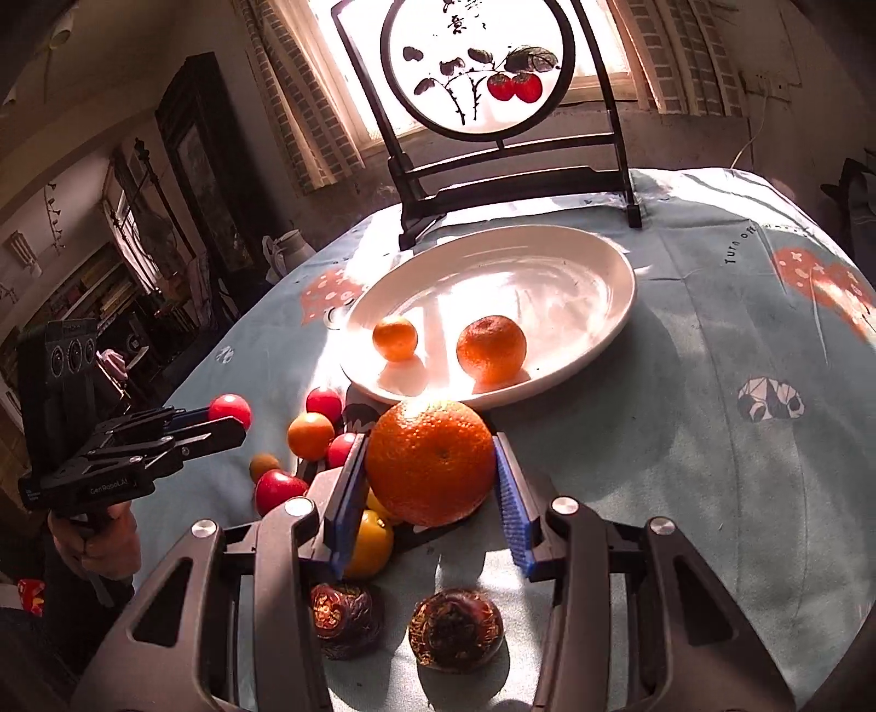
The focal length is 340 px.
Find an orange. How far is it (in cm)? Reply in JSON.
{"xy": [430, 458], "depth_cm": 9.5}
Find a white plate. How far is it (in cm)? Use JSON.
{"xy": [564, 282], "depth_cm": 28.3}
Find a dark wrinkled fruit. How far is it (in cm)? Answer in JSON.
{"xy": [454, 631], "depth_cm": 10.5}
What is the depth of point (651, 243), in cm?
29.4
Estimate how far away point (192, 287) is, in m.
1.69
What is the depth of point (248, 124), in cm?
115.5
